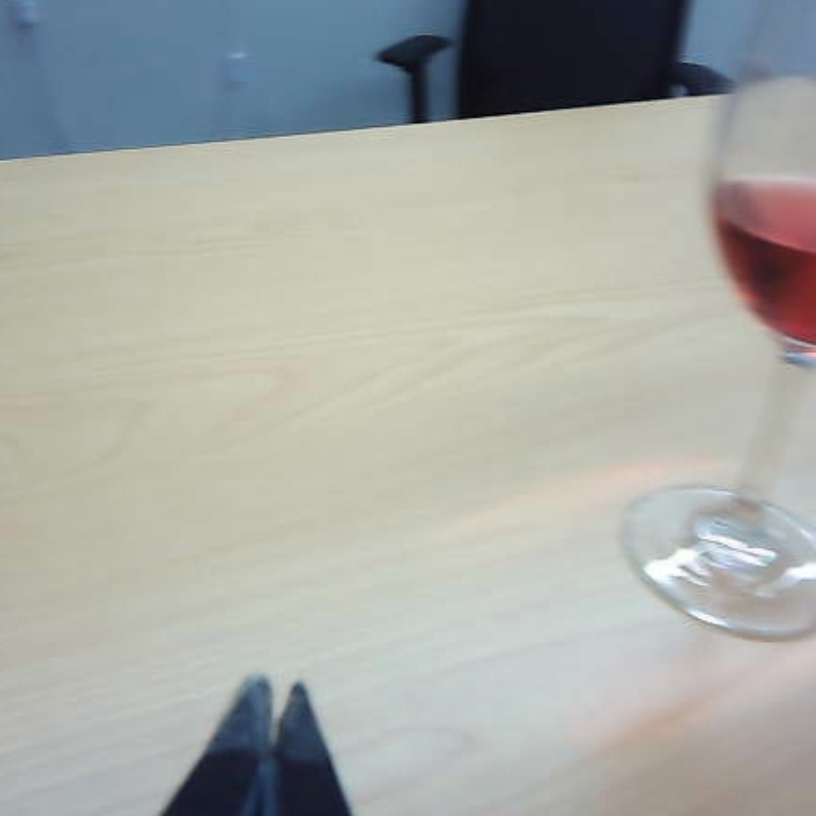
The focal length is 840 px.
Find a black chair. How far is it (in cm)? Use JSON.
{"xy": [575, 17], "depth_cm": 177.5}
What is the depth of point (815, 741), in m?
0.25
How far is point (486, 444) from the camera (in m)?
0.37
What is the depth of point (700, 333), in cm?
45.8
